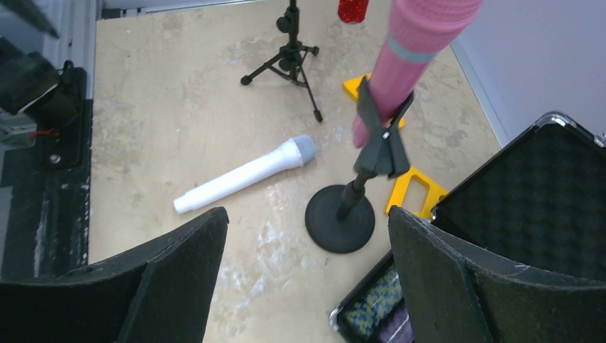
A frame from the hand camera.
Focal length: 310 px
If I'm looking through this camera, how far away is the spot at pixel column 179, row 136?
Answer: 0.533 metres
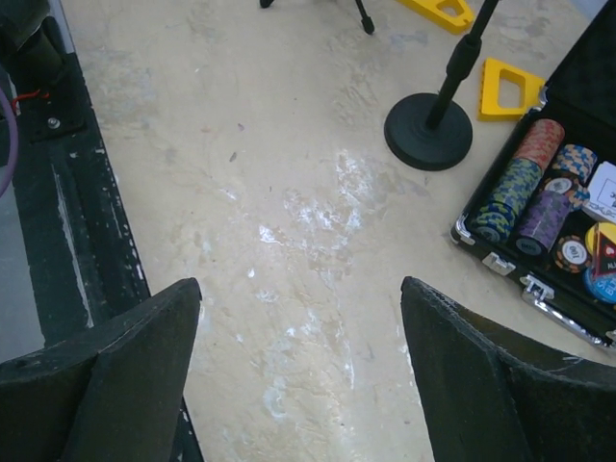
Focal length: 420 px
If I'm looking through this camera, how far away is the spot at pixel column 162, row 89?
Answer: 0.549 metres
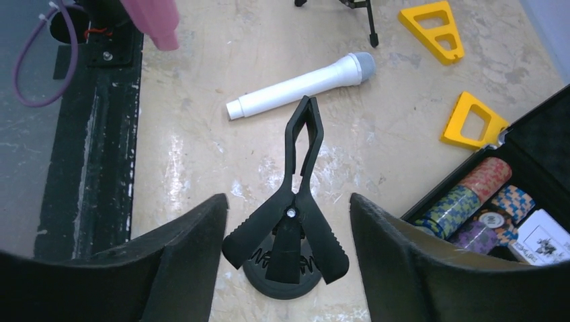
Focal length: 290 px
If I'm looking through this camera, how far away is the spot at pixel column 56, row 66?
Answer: 0.452 metres
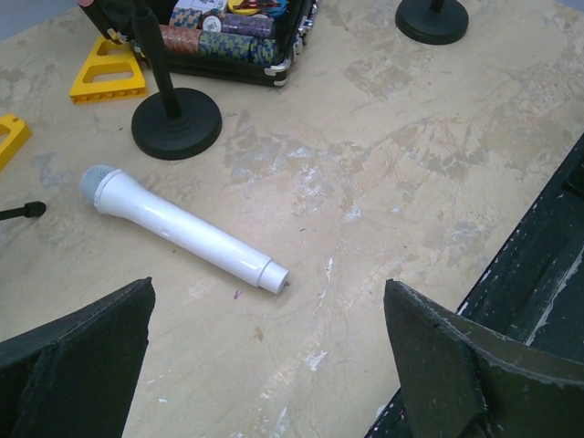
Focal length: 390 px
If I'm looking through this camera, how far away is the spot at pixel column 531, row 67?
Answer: 0.559 metres
